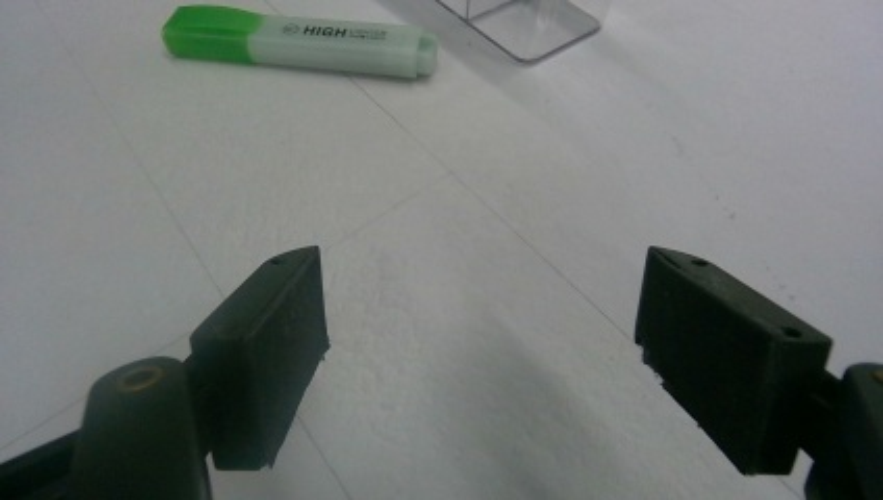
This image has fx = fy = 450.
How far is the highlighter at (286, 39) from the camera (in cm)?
19.9
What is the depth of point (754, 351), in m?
0.069
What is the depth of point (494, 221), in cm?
16.8
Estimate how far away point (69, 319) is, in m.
0.141
